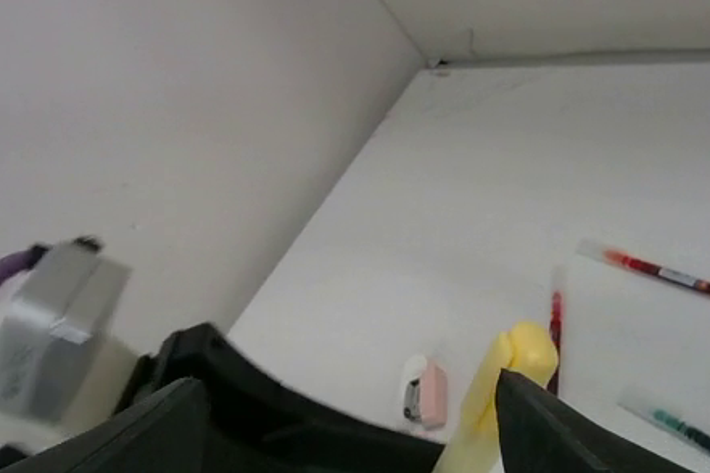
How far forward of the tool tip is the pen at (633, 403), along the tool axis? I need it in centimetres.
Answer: 16.2 cm
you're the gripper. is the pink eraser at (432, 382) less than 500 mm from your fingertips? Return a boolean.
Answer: true
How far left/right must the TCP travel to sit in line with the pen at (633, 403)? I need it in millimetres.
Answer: right by 197 mm
